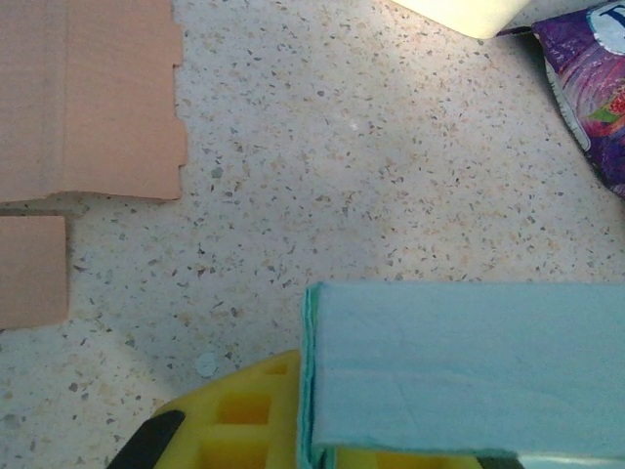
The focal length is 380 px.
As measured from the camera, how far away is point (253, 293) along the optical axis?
0.141 m

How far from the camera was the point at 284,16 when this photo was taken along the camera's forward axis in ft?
0.592

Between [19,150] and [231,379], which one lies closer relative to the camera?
[231,379]

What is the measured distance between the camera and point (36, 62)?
127mm

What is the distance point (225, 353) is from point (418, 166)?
4.66 inches

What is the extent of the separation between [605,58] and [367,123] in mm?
134

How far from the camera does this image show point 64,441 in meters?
0.113

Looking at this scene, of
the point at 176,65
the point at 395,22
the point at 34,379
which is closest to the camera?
the point at 34,379

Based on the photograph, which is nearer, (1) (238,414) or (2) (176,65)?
(1) (238,414)

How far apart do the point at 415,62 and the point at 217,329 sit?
16.3cm

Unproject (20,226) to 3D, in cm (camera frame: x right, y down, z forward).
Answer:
(-9.3, -0.2, 12.0)

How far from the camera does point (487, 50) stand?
216mm

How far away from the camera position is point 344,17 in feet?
0.627

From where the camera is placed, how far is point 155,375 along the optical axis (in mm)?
125

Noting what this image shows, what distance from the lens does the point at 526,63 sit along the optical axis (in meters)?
0.223

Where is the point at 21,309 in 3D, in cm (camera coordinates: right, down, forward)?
(-9.1, 2.4, 11.8)

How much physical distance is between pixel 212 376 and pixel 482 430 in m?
0.100

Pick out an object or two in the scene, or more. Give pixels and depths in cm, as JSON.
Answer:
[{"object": "blue box panel", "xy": [469, 362], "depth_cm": 5.5}]
